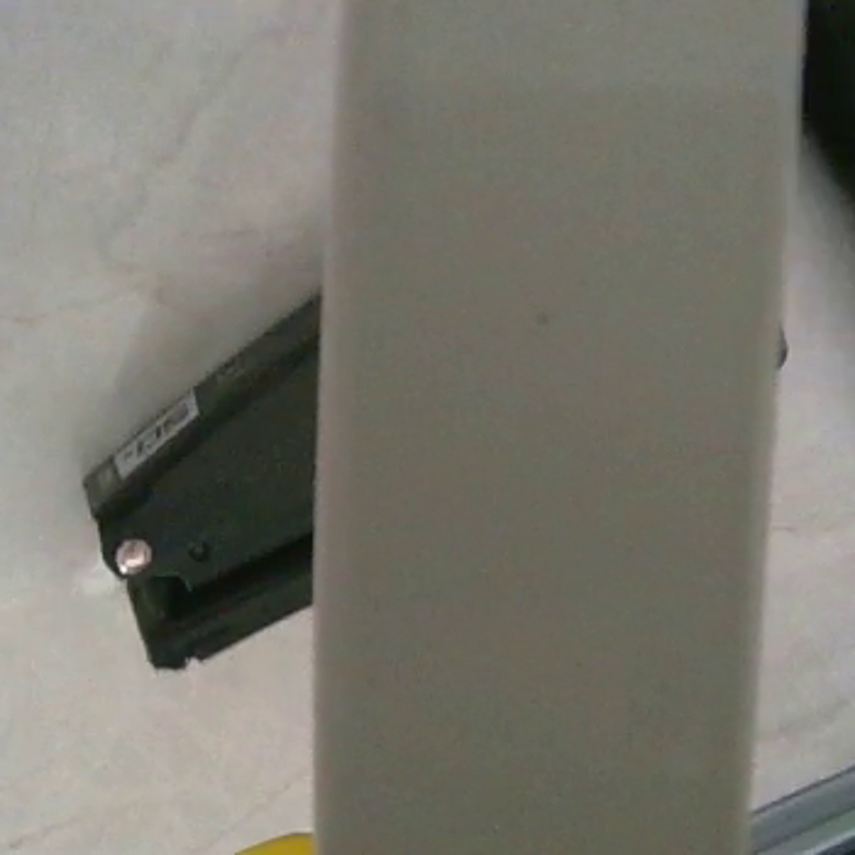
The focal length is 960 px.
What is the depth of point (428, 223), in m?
0.050
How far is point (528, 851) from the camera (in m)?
0.050
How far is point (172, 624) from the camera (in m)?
0.176
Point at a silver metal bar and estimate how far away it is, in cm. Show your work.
Position in the image: (563, 167)
Opposite edges: (318, 507), (762, 535)
Apparent size = sqrt((762 - 318)**2 + (535 - 507)**2) = 445 px
Physical size ~ 2.3 cm
Depth = focal length * physical size / apparent size = 960 * 2.3 / 445 = 5.0 cm
